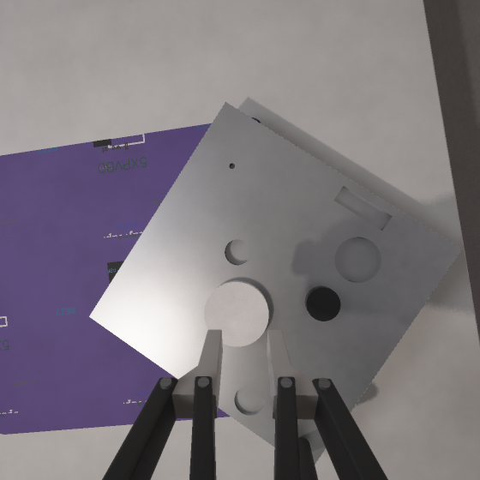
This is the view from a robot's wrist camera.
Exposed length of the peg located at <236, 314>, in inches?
0.3 in
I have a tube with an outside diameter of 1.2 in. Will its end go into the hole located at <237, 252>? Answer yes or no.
no
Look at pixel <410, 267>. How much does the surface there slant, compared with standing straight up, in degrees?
90 degrees
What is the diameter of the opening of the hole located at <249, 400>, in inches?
0.9 in
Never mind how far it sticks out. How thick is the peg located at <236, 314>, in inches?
2.0 in
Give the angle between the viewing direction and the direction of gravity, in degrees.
4 degrees
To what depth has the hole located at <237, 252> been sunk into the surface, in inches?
0.3 in
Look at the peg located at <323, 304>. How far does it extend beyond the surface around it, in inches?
0.3 in
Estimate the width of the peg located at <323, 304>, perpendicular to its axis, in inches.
1.0 in
